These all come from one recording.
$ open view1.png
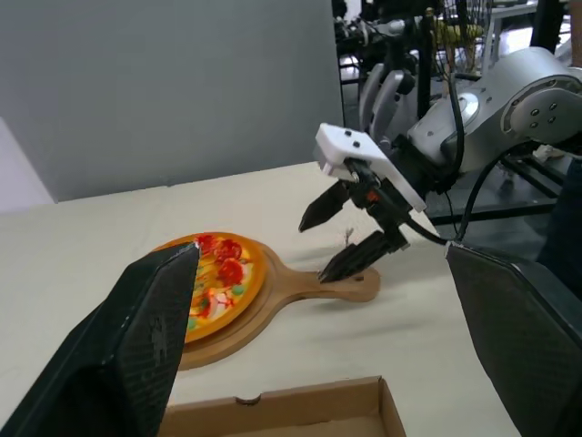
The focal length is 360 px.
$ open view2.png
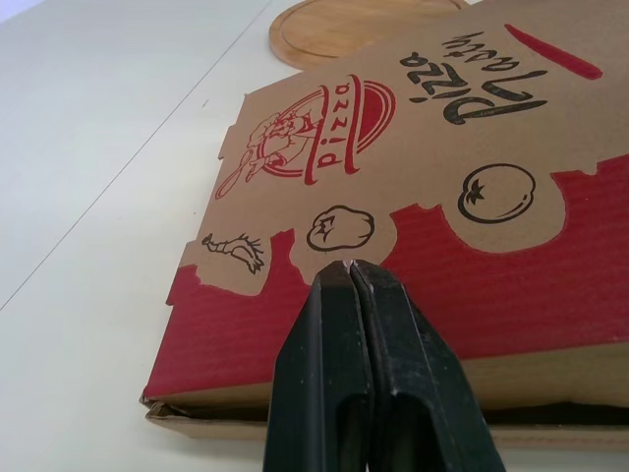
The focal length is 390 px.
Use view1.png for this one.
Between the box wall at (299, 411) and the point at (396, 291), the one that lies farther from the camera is the point at (396, 291).
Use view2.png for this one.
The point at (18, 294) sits 21 cm from the camera.
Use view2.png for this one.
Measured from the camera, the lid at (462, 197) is 11 cm away.
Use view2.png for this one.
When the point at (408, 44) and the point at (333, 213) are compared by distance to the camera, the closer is the point at (333, 213).
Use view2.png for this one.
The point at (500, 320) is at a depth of 9 cm.
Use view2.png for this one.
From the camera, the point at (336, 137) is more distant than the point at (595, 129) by 5 cm.
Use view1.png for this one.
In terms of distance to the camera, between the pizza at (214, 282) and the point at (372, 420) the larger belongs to the pizza at (214, 282).
